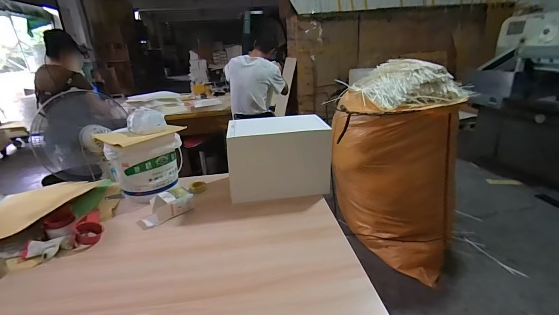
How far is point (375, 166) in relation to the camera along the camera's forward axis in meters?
1.673

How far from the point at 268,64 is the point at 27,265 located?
1912mm

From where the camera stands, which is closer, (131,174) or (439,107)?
(131,174)

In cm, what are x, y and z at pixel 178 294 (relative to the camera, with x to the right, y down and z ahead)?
(-23.8, 32.1, 68.8)

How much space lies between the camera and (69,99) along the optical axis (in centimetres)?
182.7

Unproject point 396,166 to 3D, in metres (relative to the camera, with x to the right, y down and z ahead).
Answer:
(0.615, 0.047, 1.535)

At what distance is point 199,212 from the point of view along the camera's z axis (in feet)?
3.290

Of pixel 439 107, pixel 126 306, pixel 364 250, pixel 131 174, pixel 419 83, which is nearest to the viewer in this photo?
pixel 126 306

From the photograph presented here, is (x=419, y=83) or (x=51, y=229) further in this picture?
(x=419, y=83)

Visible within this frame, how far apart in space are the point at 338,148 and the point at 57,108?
181.1 centimetres

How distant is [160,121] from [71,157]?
1.220 m

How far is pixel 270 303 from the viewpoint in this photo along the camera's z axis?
0.671 meters

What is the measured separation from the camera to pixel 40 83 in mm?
1969

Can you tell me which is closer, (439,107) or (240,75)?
(439,107)

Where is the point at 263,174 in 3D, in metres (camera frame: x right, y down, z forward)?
(-0.058, 0.063, 1.063)

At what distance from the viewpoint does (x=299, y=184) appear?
1080 mm

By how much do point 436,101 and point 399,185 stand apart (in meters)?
0.511

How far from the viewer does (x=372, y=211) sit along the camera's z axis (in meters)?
1.837

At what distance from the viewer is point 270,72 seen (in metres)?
2.307

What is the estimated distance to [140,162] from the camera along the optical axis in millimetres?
1044

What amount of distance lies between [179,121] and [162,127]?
1471mm

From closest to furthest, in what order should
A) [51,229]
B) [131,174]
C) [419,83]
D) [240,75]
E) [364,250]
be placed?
[51,229], [131,174], [419,83], [364,250], [240,75]

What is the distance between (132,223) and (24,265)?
27.6 cm
